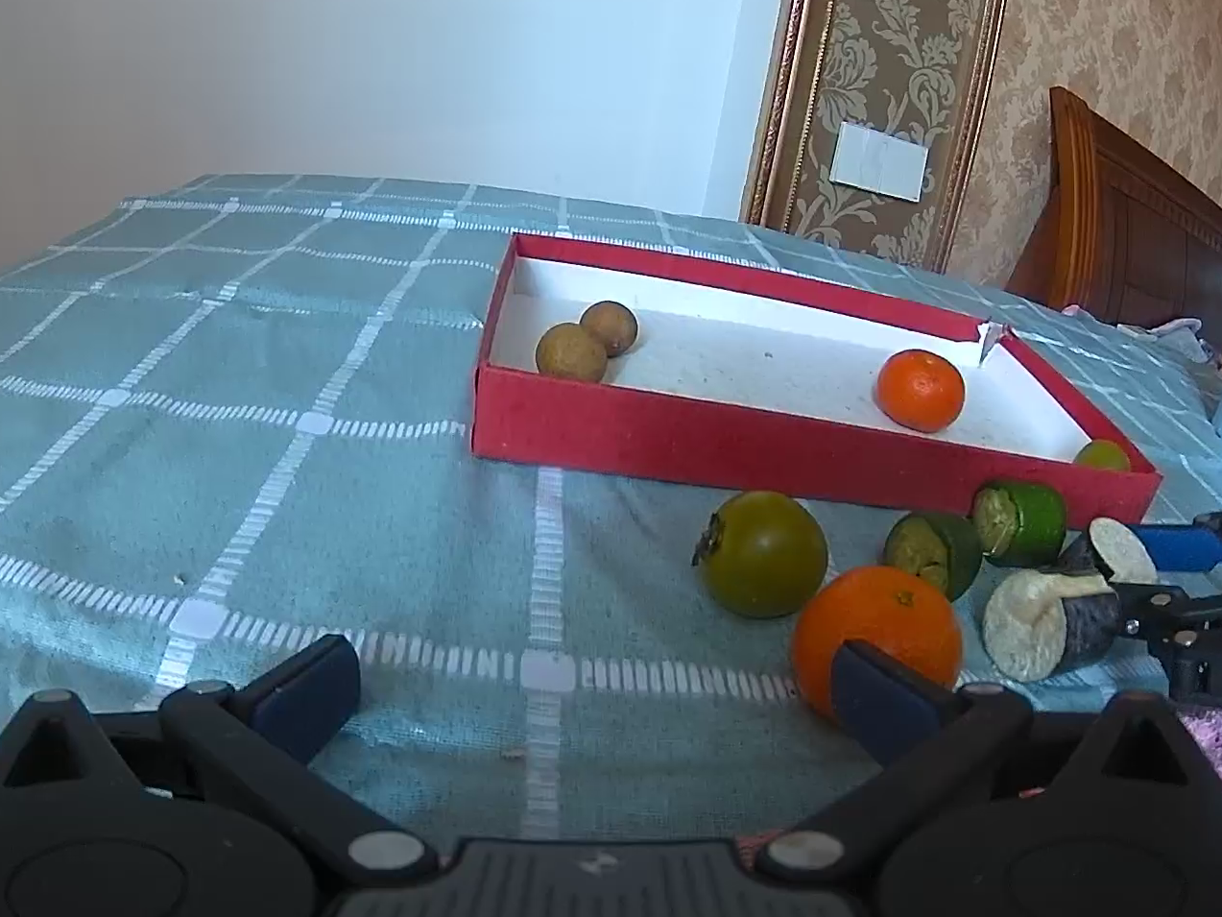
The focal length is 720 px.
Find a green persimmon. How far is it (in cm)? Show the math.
Pixel: (763, 553)
Endpoints: (720, 605), (804, 507)
Size in pixels = sqrt((804 - 720)**2 + (605 - 507)**2) = 129 px
Real size ~ 3.6 cm
Depth = focal length * real size / size in pixels = 720 * 3.6 / 129 = 20.1 cm
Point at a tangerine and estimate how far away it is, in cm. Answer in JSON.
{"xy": [922, 390], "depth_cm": 31.5}
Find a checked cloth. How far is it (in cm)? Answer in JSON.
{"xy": [185, 441], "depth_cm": 22.4}
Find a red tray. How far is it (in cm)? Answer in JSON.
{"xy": [713, 446], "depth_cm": 24.2}
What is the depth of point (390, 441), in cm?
24.7
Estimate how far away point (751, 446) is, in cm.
24.2
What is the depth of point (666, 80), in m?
0.86
